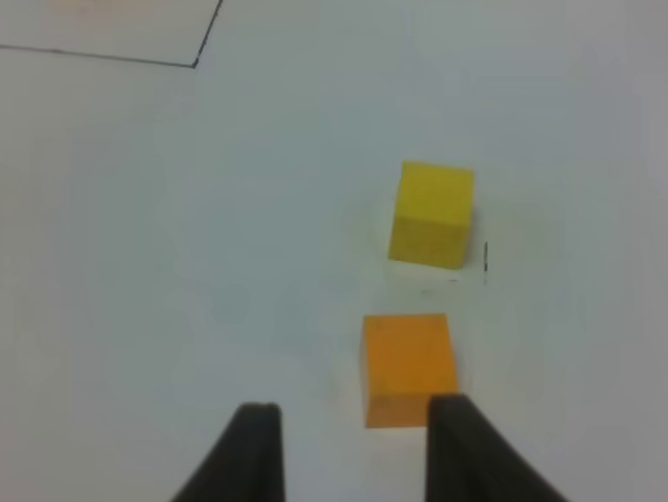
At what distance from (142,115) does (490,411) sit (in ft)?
0.939

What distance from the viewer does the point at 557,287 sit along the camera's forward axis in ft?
1.437

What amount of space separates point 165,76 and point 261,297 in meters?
0.194

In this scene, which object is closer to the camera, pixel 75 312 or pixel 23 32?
pixel 75 312

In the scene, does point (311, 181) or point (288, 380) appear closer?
point (288, 380)

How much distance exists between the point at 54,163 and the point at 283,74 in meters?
0.163

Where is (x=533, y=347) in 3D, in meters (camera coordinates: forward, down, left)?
(0.413, 0.050, -0.104)

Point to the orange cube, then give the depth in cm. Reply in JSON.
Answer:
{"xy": [410, 367], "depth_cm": 36.2}

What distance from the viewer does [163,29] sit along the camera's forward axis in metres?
0.562

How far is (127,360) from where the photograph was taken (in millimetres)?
397

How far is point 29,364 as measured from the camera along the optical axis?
1.293ft

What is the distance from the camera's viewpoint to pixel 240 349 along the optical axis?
40.5cm

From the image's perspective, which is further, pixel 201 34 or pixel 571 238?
pixel 201 34

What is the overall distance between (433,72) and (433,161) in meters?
0.086

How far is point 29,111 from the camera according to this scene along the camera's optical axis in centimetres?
50.5

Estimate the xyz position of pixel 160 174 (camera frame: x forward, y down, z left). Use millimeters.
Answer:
(477, -46, 106)

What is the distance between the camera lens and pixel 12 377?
1.276 feet

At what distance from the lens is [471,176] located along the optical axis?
435 mm
